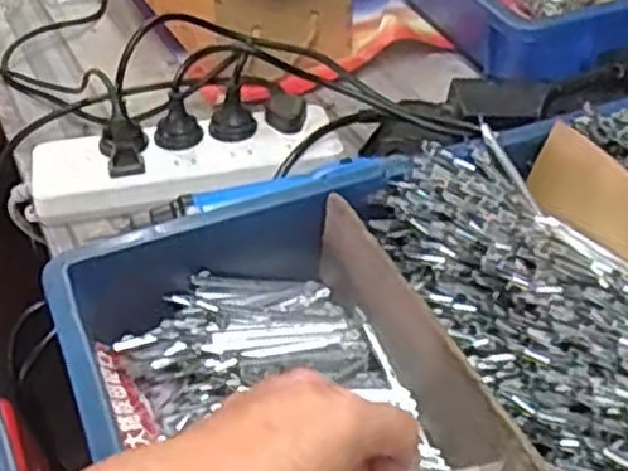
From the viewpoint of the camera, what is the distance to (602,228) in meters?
0.522

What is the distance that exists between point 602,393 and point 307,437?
0.507ft

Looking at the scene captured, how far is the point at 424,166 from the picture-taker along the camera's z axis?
52.9 cm

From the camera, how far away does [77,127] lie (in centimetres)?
71.8

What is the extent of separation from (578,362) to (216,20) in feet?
1.402

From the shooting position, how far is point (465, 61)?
0.789 meters

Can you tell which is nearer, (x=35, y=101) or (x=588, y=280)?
(x=588, y=280)

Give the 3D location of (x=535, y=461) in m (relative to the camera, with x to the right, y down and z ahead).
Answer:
(0.093, 0.096, 0.387)

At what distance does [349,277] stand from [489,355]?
3.69 inches

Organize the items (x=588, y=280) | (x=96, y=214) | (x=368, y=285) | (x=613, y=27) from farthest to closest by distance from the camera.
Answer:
(x=613, y=27) → (x=96, y=214) → (x=368, y=285) → (x=588, y=280)

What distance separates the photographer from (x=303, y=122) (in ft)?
2.173

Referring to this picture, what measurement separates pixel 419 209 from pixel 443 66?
1.005ft

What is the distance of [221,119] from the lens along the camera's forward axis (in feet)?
2.111

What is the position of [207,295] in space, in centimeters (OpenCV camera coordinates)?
(-6.3, 3.5, 51.9)

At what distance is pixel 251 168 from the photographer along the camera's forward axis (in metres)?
0.635

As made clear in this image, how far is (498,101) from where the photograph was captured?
0.645 meters

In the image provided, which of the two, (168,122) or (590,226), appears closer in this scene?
(590,226)

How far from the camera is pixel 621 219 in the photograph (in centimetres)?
51.2

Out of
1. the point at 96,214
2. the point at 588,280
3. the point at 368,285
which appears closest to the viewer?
the point at 588,280

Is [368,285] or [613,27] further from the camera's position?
[613,27]

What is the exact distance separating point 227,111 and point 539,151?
8.61 inches

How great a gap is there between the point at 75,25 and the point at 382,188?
18.09 inches

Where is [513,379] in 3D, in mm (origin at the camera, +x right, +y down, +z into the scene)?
(96, 70, 440)
